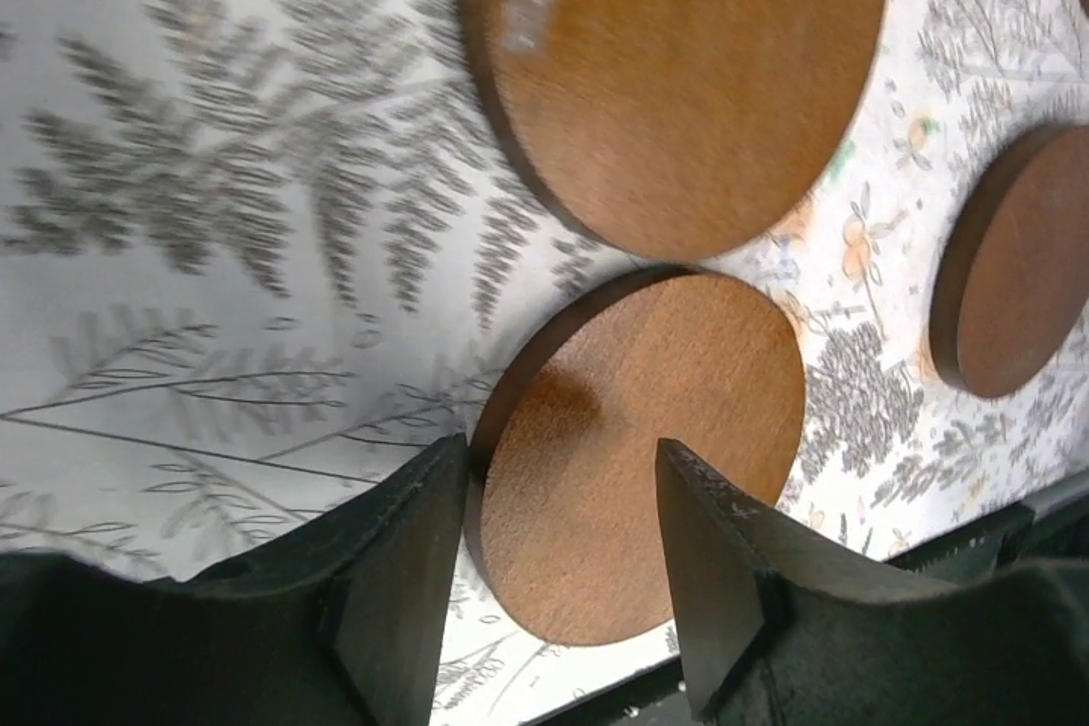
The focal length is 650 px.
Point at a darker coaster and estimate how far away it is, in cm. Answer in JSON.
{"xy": [1029, 241], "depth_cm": 23.8}
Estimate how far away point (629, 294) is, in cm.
15.0
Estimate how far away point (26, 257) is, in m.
0.099
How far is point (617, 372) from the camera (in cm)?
15.5
